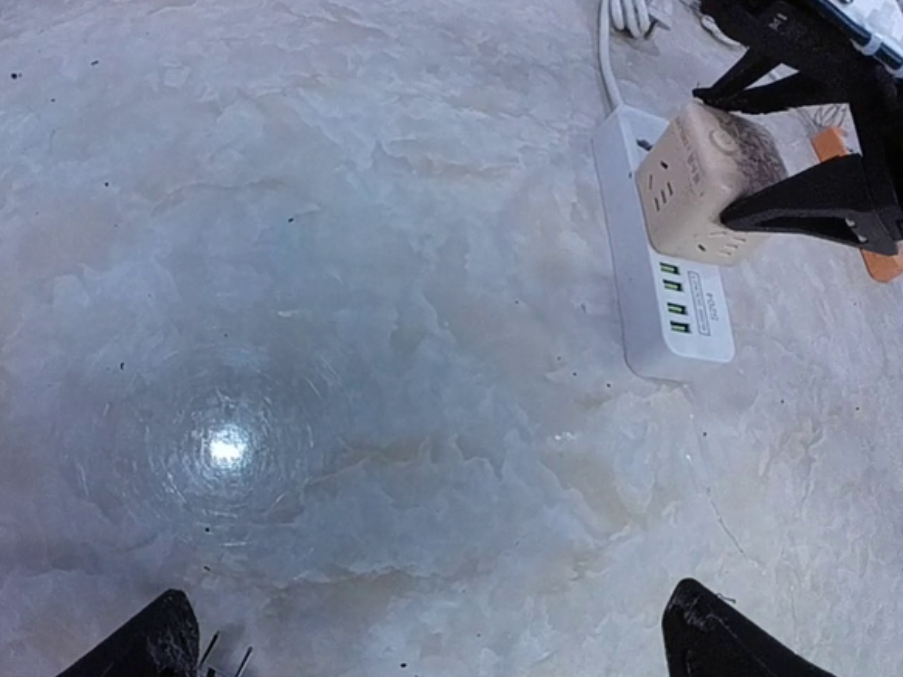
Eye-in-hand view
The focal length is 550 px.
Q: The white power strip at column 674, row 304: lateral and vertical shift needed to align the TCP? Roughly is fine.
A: right 0.12 m / up 0.00 m
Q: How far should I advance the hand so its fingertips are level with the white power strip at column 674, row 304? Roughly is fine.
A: 0.16 m
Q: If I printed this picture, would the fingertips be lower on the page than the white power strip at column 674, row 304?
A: yes
